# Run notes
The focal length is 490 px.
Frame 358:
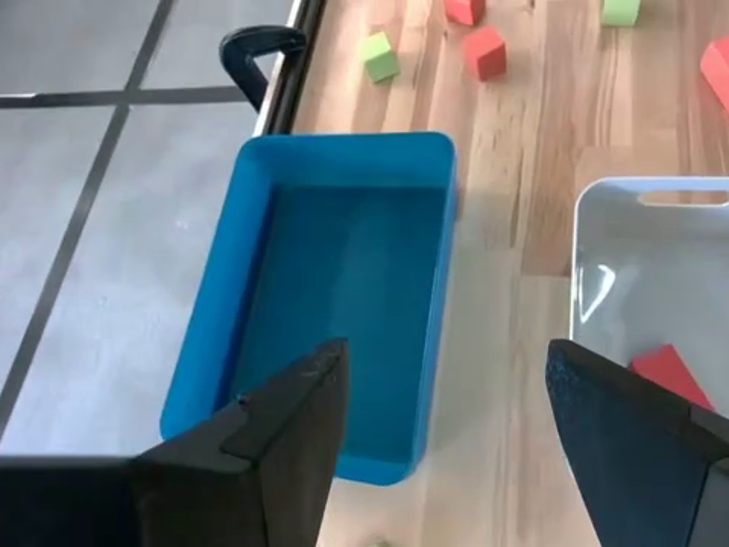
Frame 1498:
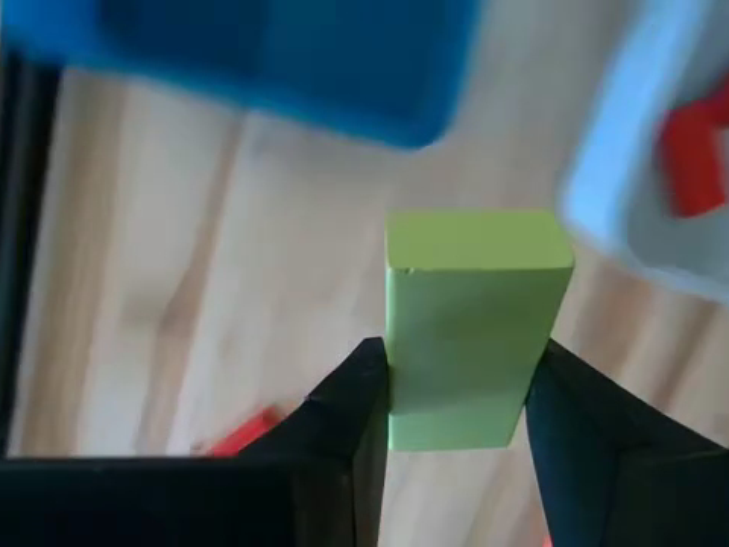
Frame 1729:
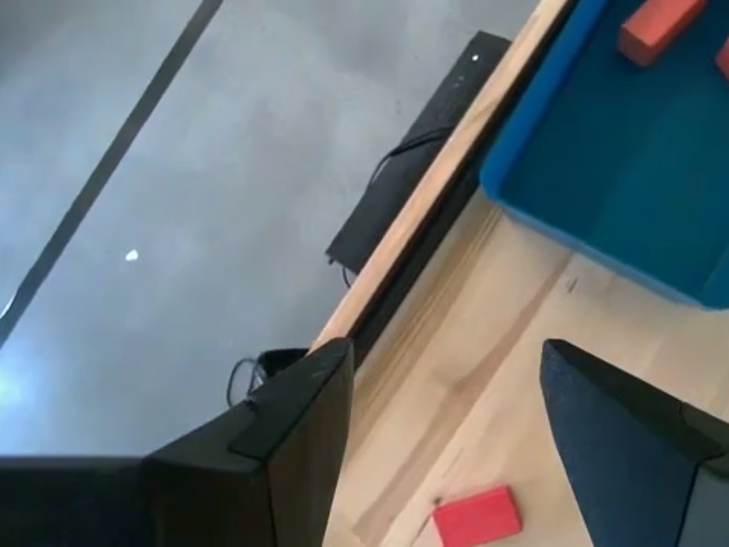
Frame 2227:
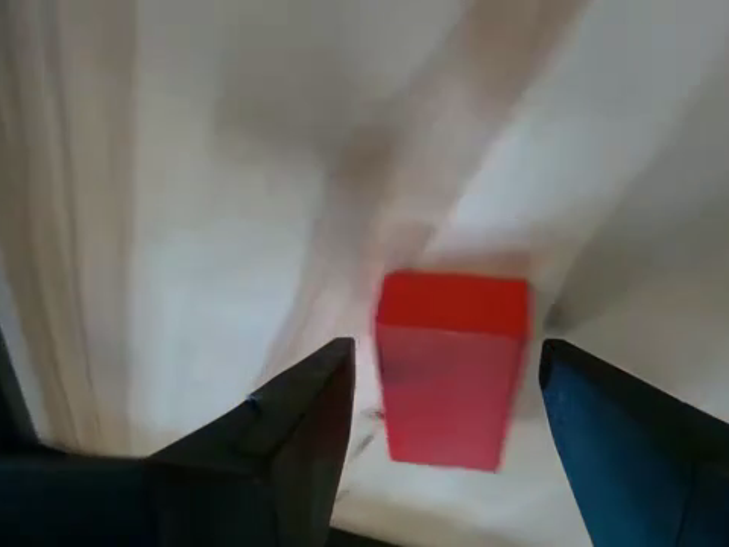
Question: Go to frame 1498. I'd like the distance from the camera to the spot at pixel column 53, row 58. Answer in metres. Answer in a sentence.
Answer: The camera is 0.27 metres from the spot at pixel column 53, row 58.

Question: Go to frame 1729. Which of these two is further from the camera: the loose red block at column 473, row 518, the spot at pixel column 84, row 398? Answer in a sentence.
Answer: That would be the spot at pixel column 84, row 398.

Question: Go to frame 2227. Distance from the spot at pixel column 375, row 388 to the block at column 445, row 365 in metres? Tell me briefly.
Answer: About 0.04 metres.

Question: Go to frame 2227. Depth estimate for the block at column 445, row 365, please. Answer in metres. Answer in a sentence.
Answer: It's about 0.10 metres away.

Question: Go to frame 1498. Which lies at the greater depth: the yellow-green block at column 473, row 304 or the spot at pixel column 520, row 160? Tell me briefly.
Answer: The spot at pixel column 520, row 160.

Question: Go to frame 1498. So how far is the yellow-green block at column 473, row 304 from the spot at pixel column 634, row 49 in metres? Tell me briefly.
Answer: approx 0.22 metres

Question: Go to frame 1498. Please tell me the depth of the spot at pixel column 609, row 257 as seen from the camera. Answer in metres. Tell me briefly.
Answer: About 0.28 metres.

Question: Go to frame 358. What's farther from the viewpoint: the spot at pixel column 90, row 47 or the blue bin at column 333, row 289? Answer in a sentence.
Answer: The spot at pixel column 90, row 47 is the farther one.

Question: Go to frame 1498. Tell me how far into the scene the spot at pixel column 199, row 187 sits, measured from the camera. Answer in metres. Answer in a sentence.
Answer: It's about 0.28 metres away.

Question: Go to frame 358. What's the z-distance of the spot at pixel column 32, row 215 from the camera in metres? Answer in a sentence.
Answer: I'd estimate 1.90 metres.

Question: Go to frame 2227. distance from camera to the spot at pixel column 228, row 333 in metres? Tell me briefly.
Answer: 0.13 metres, roughly.

